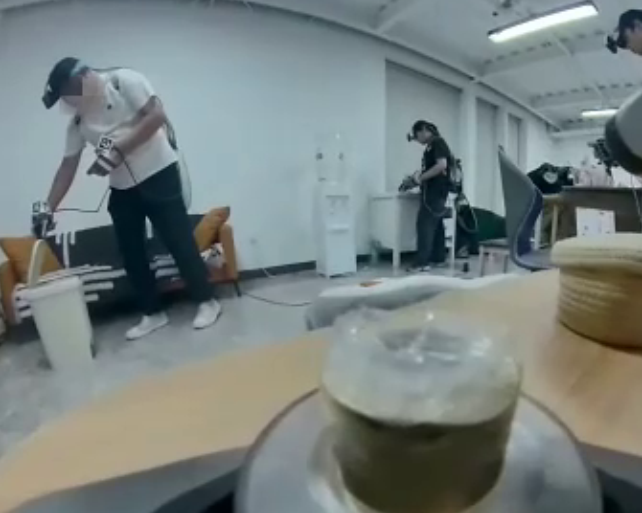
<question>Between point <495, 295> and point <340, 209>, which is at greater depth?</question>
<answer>Point <340, 209> sits farther back.</answer>
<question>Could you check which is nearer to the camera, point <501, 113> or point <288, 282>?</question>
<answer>The nearer one is point <288, 282>.</answer>
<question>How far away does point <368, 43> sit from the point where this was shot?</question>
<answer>10.4 feet.</answer>
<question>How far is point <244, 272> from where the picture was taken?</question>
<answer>Maybe 9.7 feet.</answer>
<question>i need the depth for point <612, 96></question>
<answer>9.9 feet.</answer>
